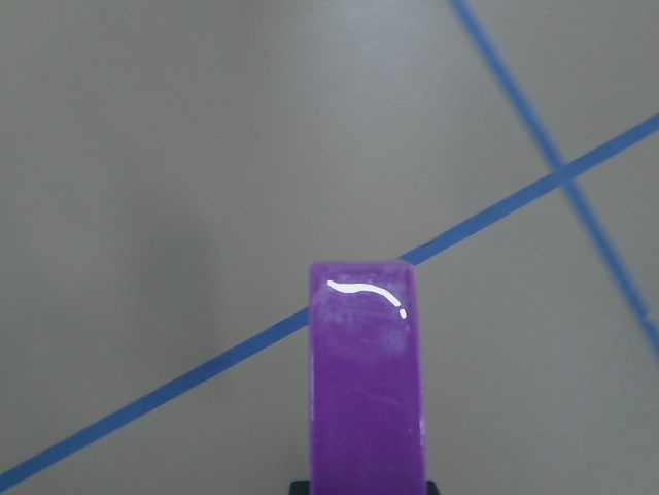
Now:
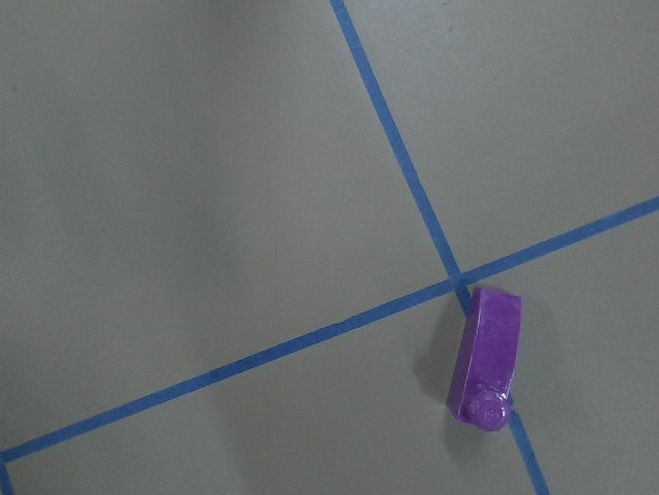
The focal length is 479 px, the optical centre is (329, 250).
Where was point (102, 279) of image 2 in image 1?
[175, 201]
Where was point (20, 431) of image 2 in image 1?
[83, 411]
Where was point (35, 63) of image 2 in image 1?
out of view
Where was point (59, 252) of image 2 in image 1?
[114, 174]
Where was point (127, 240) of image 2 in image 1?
[202, 150]
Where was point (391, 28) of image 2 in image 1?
out of view
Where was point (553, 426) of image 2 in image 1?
out of view
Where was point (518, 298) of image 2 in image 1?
out of view
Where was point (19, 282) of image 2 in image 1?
[64, 217]
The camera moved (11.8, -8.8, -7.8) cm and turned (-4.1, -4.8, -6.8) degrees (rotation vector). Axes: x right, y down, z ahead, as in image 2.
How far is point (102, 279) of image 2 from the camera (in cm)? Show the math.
Match in image 1: (175, 201)
Lens distortion: small
With the camera's turn undone = (175, 201) rotated by (4.1, 4.8, 6.8) degrees = (225, 152)
Disparity in y = 152 − 279 = -127 px
Pixels from centre = 152 − 250 = -98 px
Depth = (focal length × move down − pixels from centre × move ahead) / disparity = (479 × (-8.8) − (-98) × (-7.8)) / (-127) = (-4215.2 − 764.4) / (-127) = -4979.6 / (-127) = 39.2 cm
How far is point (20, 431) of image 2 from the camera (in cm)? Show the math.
Match in image 1: (83, 411)
Lens distortion: small
With the camera's turn undone = (83, 411) rotated by (4.1, 4.8, 6.8) degrees = (122, 342)
Disparity in x = 122 − 20 = 102 px
Pixels from centre = 122 − 329 = -207 px
Depth = (focal length × move right − pixels from centre × move ahead) / disparity = (479 × 11.8 − (-207) × (-7.8)) / 102 = (5652.2 − 1614.6) / 102 = 4037.6 / 102 = 39.6 cm
